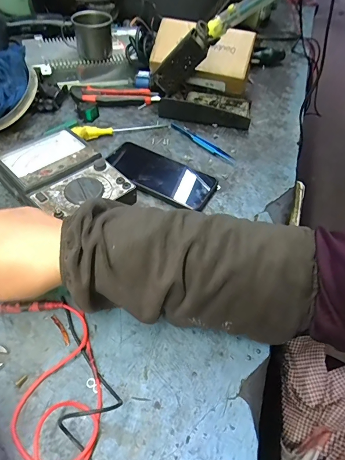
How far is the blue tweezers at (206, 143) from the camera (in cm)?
54.1
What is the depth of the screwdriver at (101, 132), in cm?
54.5
